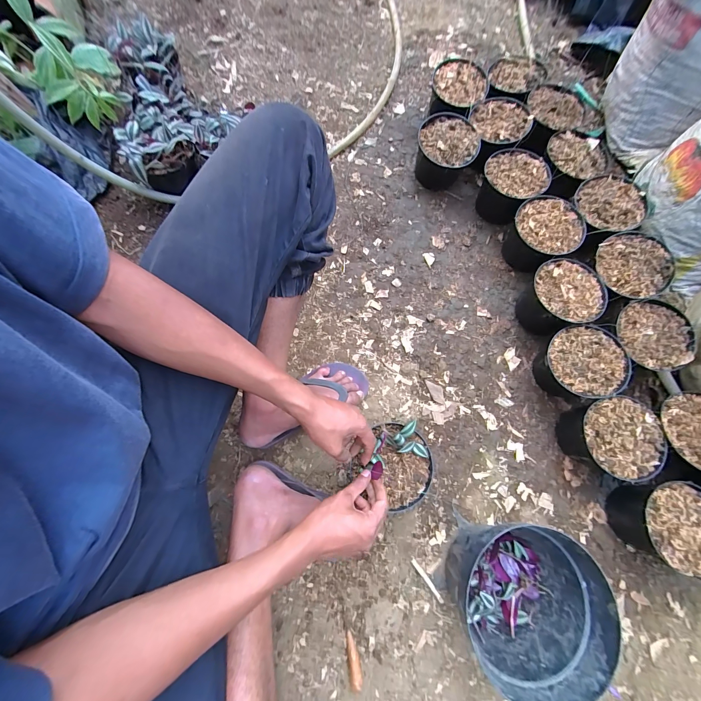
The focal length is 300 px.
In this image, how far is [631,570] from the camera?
0.579 metres

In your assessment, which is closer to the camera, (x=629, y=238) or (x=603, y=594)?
(x=603, y=594)

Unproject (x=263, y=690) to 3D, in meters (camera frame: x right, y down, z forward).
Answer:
(-0.106, 0.411, 0.369)

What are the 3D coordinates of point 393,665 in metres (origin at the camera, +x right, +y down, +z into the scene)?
(0.074, 0.545, 0.528)

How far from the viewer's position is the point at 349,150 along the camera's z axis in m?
0.856

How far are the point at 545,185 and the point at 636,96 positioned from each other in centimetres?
33.9

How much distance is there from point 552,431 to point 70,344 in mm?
805

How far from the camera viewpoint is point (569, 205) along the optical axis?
67.4cm

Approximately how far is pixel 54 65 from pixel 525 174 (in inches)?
43.21

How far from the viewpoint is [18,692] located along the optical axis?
0.674ft

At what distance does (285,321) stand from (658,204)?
0.857 m

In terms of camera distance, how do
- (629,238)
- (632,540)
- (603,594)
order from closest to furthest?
(603,594) < (632,540) < (629,238)

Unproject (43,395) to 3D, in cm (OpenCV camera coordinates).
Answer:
(-21.3, 3.1, 21.1)

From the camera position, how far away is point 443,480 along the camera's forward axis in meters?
0.628

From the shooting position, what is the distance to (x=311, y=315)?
0.724m

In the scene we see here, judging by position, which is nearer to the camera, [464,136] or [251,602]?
[251,602]

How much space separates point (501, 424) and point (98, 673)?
0.682m

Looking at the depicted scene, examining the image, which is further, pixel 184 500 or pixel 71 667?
pixel 184 500

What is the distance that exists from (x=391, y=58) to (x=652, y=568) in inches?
56.95

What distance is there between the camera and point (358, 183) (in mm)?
822

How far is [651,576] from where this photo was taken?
576mm

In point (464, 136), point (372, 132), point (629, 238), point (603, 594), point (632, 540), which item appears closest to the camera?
point (603, 594)

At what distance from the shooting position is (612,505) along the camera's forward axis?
0.595 meters
